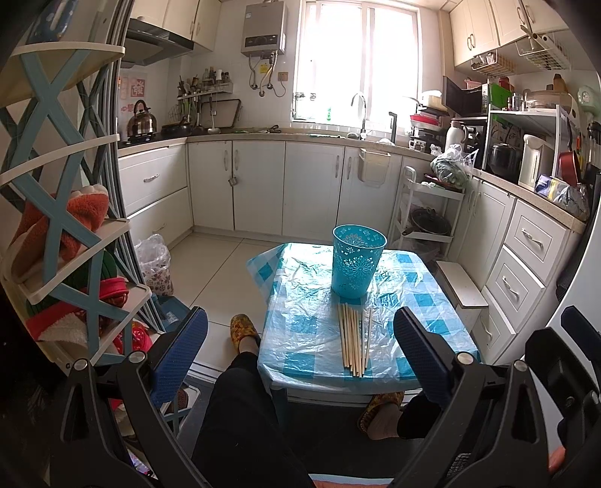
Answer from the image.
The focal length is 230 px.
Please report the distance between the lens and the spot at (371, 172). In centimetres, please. Approximately 128.5 centimetres.
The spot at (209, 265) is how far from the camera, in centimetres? Roughly 144.1 centimetres.
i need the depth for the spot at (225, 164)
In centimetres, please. Its depth is about 150.9 centimetres.
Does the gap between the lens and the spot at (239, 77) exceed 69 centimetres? Yes.
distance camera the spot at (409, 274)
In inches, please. 27.7 inches.
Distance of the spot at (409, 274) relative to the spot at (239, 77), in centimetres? About 208.0 centimetres, straight-line.
